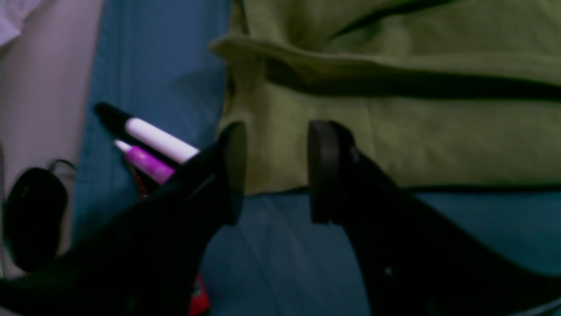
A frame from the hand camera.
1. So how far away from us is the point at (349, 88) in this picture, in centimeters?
16.8 cm
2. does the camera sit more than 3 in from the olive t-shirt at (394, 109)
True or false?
true
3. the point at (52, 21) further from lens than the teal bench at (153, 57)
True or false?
true
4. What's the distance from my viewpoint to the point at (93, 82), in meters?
0.228 m
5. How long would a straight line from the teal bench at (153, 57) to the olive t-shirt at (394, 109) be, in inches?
8.4 in
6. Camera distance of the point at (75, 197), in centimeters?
20.6 cm
